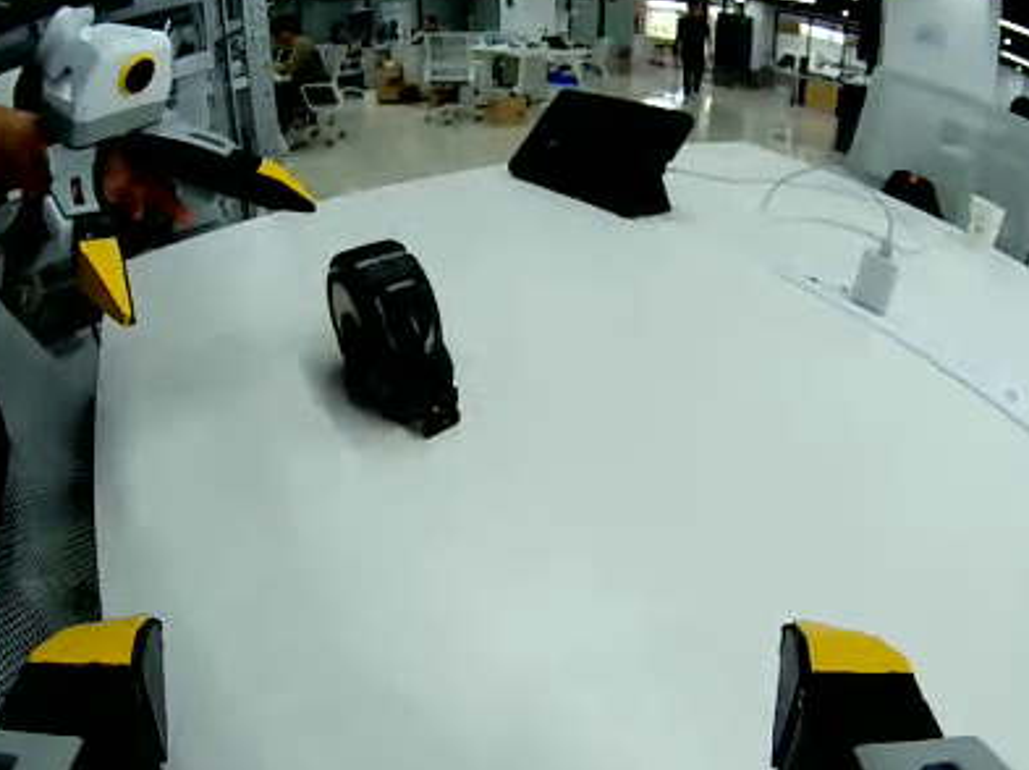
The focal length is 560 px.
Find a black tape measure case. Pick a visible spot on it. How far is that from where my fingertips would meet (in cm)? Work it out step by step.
Where the fingertips would meet: pixel (490, 607), depth: about 12.5 cm
Black tape measure case: pixel (380, 302), depth: about 28.1 cm
Ahead = object depth - fingertip depth = 28.1 - 12.5 = 15.6 cm
Right of the fingertips: about -5.2 cm
Down from the fingertips: about -8.8 cm
Straight-line distance = sqrt(ahead^2 + right^2 + down^2) = sqrt(15.6^2 + (-5.2)^2 + (-8.8)^2) = 18.7 cm
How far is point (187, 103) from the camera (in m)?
0.945
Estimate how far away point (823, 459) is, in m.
0.273
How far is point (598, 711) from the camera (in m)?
0.171
